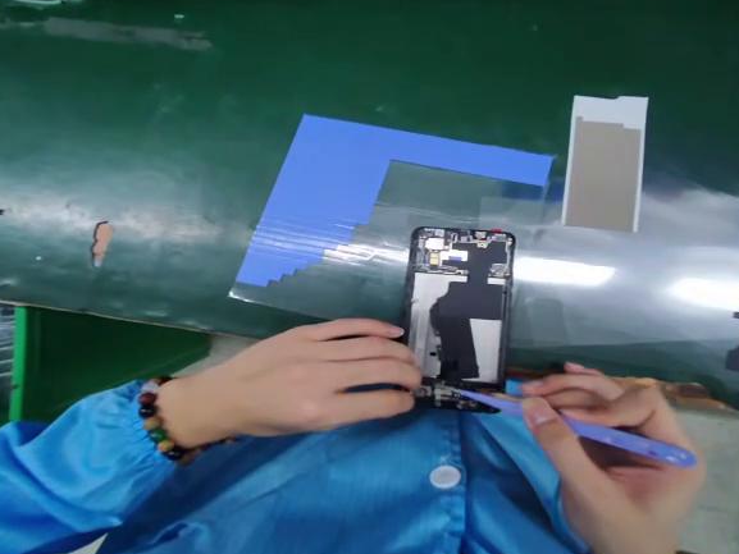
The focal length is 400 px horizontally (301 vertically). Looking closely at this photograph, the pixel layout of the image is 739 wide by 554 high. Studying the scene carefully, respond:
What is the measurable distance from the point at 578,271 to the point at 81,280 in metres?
0.38

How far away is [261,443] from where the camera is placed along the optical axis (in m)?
0.36

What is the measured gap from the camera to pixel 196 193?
0.30 m

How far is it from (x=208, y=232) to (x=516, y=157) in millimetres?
252

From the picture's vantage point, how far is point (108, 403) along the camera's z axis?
0.862 ft

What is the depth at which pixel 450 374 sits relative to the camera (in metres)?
0.29

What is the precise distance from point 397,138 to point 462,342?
0.696 ft

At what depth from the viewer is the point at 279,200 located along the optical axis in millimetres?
304

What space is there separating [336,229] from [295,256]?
4.2 centimetres

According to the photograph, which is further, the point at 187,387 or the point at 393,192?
the point at 393,192

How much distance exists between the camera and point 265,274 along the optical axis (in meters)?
0.30

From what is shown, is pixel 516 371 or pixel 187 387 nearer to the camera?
pixel 187 387

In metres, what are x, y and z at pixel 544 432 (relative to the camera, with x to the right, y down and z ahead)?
(0.097, 0.113, 0.234)

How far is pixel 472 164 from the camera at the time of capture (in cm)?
30.1

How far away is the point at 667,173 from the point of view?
0.978 feet

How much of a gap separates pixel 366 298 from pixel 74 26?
15.75 inches

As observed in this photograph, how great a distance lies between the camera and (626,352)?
29.7 cm

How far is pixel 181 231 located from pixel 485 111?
0.890 ft

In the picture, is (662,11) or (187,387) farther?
(662,11)

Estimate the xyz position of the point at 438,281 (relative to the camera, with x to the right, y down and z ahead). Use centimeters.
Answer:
(5.1, 0.4, 29.5)

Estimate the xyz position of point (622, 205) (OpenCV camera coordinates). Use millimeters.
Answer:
(190, -72, 299)
